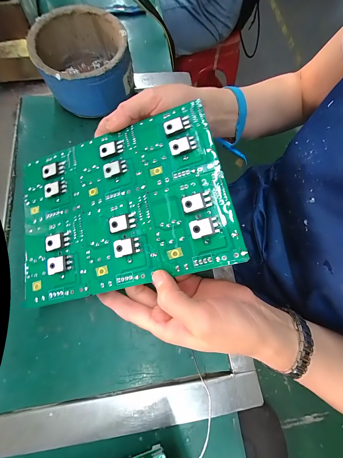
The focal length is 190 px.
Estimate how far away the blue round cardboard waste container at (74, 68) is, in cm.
27.2
